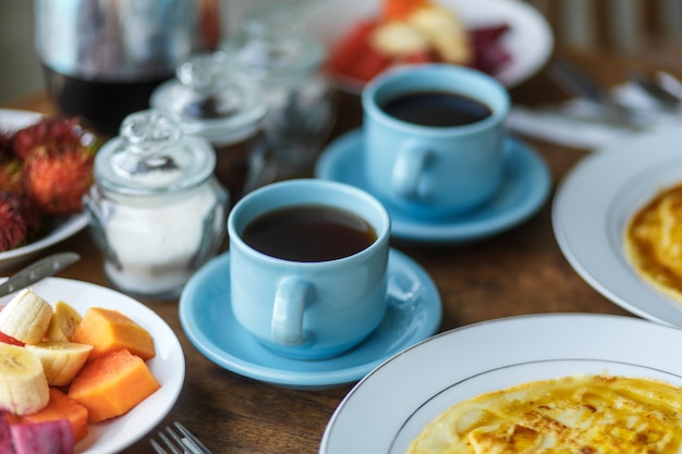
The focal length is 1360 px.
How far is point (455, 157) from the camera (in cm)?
82.6
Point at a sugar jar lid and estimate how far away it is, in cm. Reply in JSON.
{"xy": [153, 157], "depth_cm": 76.9}
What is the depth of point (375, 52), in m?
1.011
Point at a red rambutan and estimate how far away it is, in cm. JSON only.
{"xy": [50, 135], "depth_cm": 85.2}
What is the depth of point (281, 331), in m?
0.694
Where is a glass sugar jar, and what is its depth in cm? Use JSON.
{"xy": [156, 206], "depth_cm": 77.1}
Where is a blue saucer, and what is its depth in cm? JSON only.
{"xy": [307, 373], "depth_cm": 70.7}
